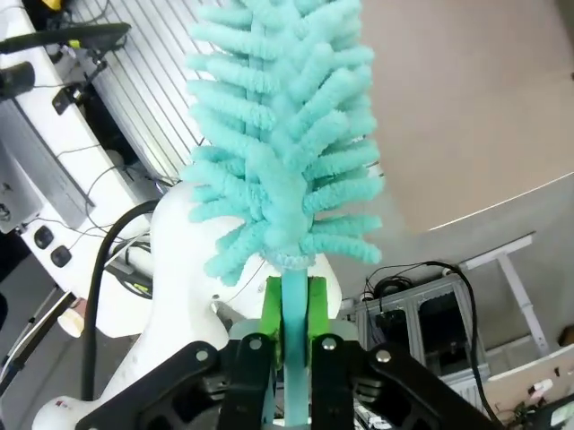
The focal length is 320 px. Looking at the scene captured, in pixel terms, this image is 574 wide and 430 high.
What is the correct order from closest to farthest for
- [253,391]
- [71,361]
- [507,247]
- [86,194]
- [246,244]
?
[253,391]
[246,244]
[86,194]
[507,247]
[71,361]

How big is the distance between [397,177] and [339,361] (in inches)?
18.23

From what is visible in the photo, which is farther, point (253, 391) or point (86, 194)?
point (86, 194)

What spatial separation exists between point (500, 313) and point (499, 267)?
445 mm

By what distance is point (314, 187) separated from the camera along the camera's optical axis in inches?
4.13

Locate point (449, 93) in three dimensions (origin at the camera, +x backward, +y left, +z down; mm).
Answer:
(-421, -246, -193)

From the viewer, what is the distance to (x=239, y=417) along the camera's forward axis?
74 millimetres

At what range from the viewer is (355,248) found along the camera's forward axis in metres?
0.114

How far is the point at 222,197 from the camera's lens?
0.110 metres

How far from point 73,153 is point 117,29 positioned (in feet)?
1.077

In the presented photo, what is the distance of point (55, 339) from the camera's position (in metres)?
1.916

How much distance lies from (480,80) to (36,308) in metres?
2.494

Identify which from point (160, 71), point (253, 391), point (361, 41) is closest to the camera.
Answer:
point (253, 391)

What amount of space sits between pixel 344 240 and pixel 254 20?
0.083m

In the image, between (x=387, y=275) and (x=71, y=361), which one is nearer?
(x=387, y=275)

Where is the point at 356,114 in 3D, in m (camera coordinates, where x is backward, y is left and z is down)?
(-0.103, -0.023, -0.036)

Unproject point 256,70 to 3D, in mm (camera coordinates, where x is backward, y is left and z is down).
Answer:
(-95, 10, -48)

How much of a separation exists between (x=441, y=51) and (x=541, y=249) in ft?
5.462

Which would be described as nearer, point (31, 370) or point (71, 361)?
point (31, 370)

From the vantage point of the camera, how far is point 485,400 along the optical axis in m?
0.931

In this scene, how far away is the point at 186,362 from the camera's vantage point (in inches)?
3.68

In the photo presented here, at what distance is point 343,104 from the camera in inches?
3.90

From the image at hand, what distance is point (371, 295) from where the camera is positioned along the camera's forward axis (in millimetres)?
1785
